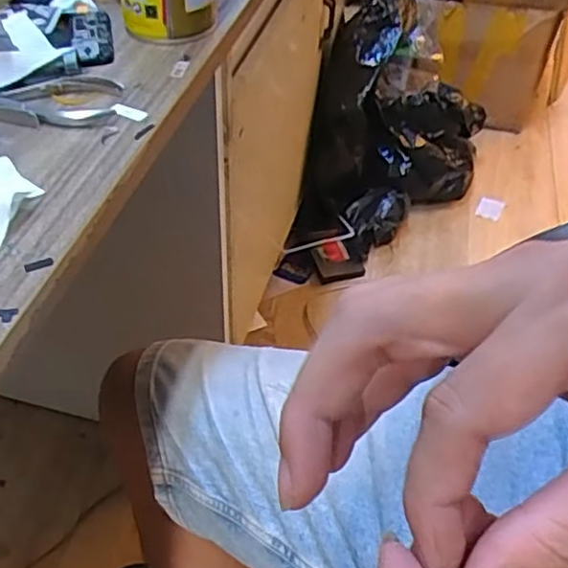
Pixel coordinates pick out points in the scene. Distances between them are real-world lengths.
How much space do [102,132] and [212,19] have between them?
0.140 meters

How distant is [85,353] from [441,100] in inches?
37.80

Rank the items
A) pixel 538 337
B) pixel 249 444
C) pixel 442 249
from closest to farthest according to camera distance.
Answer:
pixel 538 337 < pixel 249 444 < pixel 442 249

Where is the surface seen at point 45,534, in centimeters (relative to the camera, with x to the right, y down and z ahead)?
(-36.2, 38.1, 95.6)

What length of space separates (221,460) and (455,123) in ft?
4.030

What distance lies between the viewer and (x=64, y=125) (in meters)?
0.387

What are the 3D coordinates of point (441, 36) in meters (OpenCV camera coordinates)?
(0.364, -0.575, 1.666)

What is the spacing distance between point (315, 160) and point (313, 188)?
0.188ft

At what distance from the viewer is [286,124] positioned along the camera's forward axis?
4.599 feet

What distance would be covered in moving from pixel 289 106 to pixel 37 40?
96.0 centimetres

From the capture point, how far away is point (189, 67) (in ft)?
1.466

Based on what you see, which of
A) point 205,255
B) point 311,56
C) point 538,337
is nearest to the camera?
point 538,337

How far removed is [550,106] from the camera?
6.033ft

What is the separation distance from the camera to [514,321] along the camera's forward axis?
7.28 inches

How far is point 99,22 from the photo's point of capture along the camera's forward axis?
1.598 ft

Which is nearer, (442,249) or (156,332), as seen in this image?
(156,332)

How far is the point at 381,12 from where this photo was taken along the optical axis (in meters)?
1.355

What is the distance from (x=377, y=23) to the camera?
4.456 ft

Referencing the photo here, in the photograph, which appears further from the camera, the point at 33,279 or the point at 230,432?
the point at 230,432

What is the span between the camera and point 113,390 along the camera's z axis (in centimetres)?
56.4

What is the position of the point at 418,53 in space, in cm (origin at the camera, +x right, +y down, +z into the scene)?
(29.8, -51.6, 159.0)

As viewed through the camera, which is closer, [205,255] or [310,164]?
[205,255]

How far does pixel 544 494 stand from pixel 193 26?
1.269ft
